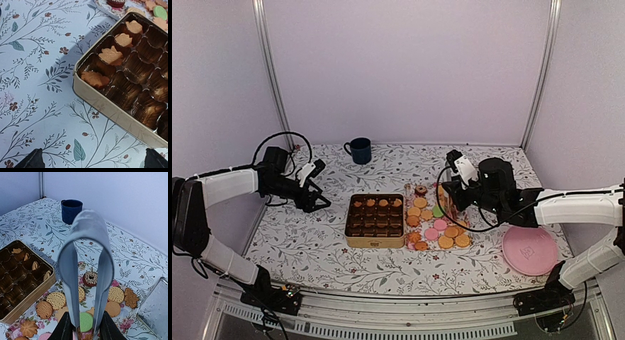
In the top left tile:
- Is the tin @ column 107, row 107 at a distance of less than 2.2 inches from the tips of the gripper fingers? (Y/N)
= N
